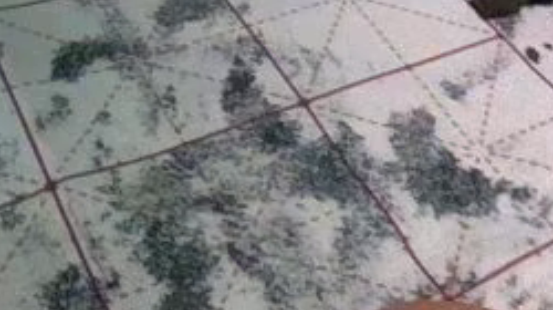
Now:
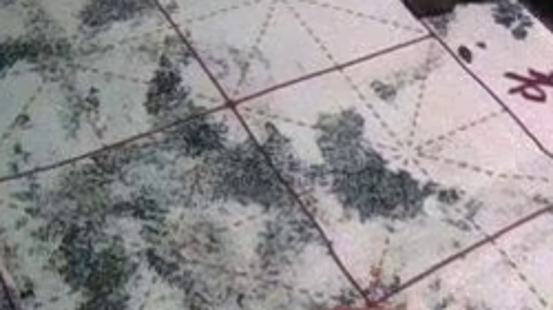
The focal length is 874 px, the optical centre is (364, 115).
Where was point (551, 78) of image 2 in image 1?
out of view
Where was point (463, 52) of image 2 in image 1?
[530, 53]
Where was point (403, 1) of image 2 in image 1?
[470, 2]
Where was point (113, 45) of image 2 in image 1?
[188, 44]
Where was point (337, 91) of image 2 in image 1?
[407, 91]
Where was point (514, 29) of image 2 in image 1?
out of view
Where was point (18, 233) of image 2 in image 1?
[103, 226]
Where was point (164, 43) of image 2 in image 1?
[237, 42]
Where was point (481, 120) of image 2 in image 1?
[550, 120]
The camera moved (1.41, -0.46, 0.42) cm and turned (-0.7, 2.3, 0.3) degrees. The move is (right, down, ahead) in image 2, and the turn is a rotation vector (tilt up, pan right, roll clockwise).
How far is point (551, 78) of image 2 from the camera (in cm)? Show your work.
In image 1: out of view, so can't triangulate
Depth by eye ≈ 36.7 cm
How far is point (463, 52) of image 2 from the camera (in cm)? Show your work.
In image 1: (530, 53)
Lens distortion: small
With the camera's turn undone = (530, 53) rotated by (0.7, -2.3, -0.3) degrees = (494, 42)
Parallax in x = 494 − 463 = 31 px
Pixels from centre = 494 − 364 = 130 px
Depth = (focal length × move right − pixels from centre × move ahead) / parallax = (874 × 1.41 − 130 × 0.42) / 31 = (1232.34 − 54.6) / 31 = 1177.74 / 31 = 38.0 cm
